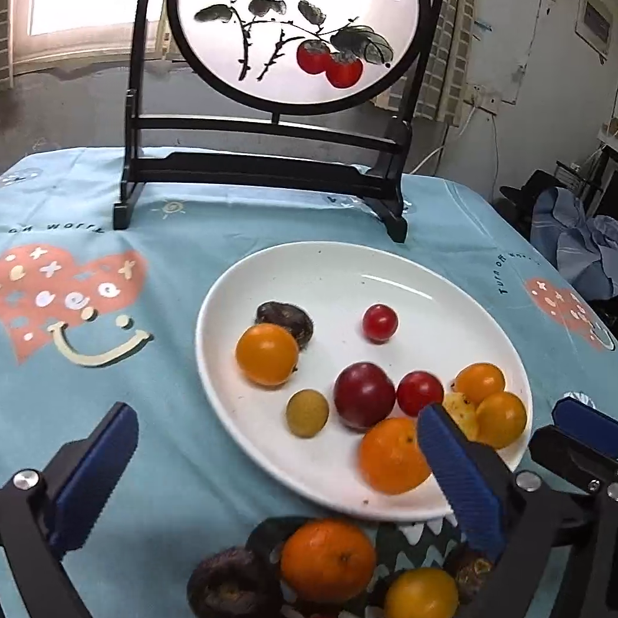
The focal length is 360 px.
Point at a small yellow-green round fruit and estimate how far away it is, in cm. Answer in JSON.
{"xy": [307, 413], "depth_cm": 19.9}
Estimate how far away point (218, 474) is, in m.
0.18
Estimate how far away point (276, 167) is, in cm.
43.8
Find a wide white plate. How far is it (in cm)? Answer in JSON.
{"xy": [318, 278], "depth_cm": 32.8}
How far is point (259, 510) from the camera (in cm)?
17.2
